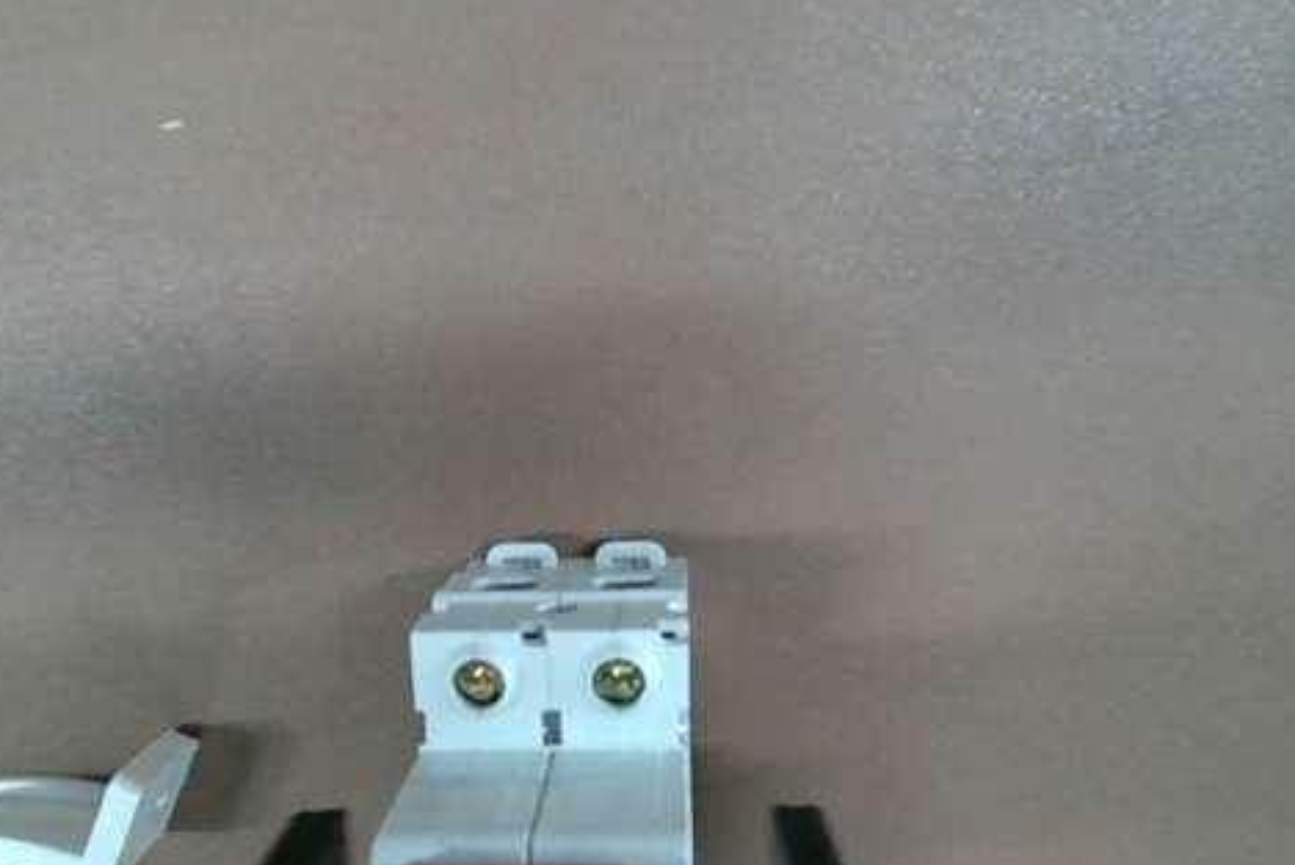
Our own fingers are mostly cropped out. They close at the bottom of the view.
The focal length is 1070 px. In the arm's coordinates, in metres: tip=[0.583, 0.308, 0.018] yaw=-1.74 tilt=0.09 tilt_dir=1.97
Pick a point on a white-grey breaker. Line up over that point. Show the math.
White-grey breaker: at (548, 739)
Where the gripper would land: (557, 852)
Gap right in the image ≈ 0.003 m
Gap up in the image ≈ 0.029 m
Image right, in the arm's axes = (cos(yaw), sin(yaw)) = (cos(-1.74), sin(-1.74)) = (-0.168, -0.986)
Image up, in the arm's axes = (-sin(yaw), cos(yaw)) = (0.986, -0.168)
Move = gap right × image right + gap up × image up = 0.003 × (-0.168, -0.986) + 0.029 × (0.986, -0.168) = (0.028, -0.008) m
Target = tip + move = (0.583, 0.308) + (0.028, -0.008) = (0.611, 0.300) m
Distance to move = √(0.028² + (-0.008)²) = 0.029 m
Lined up before moving (within 0.02 m)? 0.029 ≥ 0.02, so no
